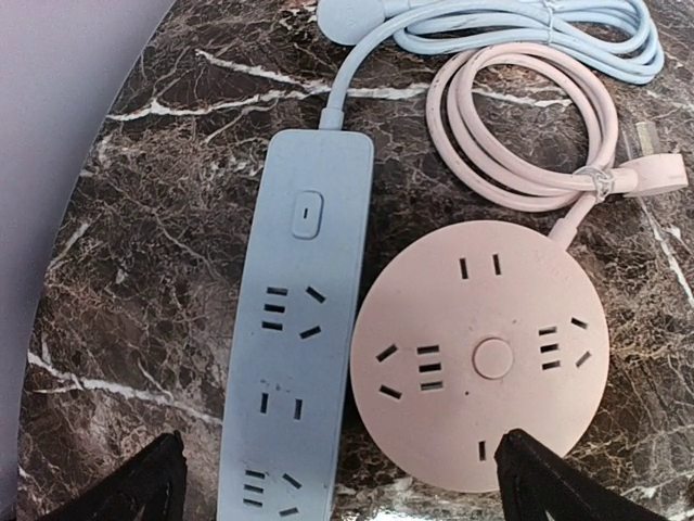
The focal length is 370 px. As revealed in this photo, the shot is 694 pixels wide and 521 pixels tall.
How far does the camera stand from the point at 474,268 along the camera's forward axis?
0.126m

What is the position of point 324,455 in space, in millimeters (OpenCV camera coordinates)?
(-5, 69, 120)

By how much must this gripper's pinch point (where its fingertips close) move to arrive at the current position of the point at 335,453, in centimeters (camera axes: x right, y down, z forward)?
(-0.3, 1.4, 2.9)

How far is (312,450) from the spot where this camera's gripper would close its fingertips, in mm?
34

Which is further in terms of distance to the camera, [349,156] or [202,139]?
[202,139]

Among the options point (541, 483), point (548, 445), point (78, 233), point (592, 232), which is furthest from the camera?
point (78, 233)

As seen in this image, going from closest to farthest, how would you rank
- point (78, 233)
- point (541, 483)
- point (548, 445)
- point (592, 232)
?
point (541, 483) → point (548, 445) → point (592, 232) → point (78, 233)

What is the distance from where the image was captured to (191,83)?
0.195 metres

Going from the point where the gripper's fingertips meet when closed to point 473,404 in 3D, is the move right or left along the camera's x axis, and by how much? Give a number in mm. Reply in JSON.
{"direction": "right", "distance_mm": 44}

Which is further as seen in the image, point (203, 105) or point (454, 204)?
point (203, 105)

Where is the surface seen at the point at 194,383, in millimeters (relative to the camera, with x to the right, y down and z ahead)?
(-66, 56, 158)

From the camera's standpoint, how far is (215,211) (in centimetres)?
17.4

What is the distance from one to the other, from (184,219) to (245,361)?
85mm

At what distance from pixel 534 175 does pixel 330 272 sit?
98mm

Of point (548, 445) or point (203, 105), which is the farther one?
point (203, 105)

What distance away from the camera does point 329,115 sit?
15.8cm

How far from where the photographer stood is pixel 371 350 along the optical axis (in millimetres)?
125

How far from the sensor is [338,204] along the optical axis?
0.138 m

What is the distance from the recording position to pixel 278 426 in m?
0.124

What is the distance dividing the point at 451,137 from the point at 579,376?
12.1 cm

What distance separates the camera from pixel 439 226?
0.160 m

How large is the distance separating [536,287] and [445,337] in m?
0.039

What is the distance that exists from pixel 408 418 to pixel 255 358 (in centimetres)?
5.8

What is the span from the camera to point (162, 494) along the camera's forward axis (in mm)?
77

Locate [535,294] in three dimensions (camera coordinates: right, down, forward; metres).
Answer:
(0.071, 0.012, 0.122)

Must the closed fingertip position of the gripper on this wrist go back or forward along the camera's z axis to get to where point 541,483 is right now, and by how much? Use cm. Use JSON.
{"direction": "back", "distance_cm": 2.4}

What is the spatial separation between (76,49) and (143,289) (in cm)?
19.2
